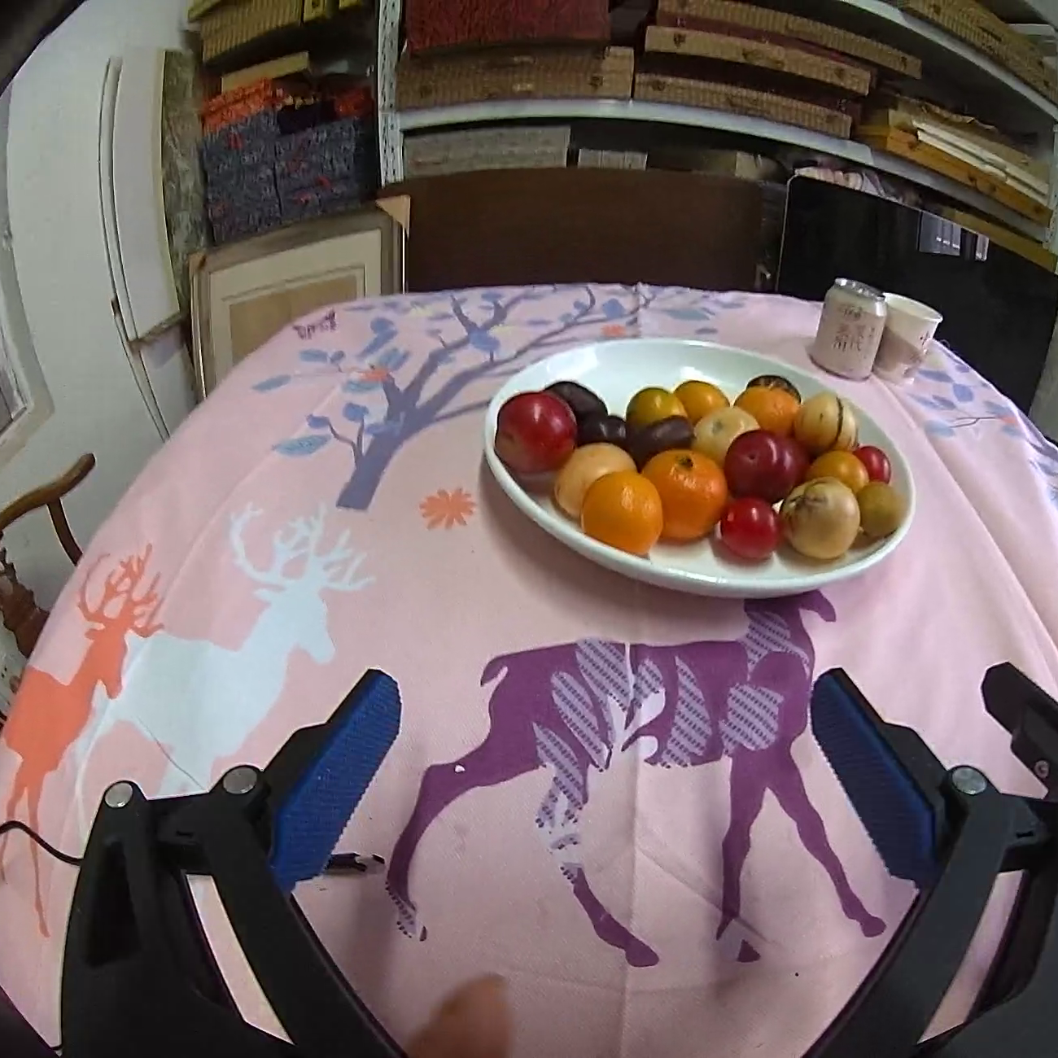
Suppose one were moved onto the camera's line of sight to the other, both keeping their distances. Which of the red tomato located at (749, 526) or the paper cup would do the blocking?
The red tomato
Reading the picture downward from its upper edge, which comes last, the red tomato located at (749, 526) or the paper cup?
The red tomato
If the red tomato located at (749, 526) is nudged a bit to the left in the camera view, does the horizontal gap between it and the paper cup shrink?
No
Asked which side of the red tomato located at (749, 526) the paper cup is on, which answer would be a lie, left or right?
Left
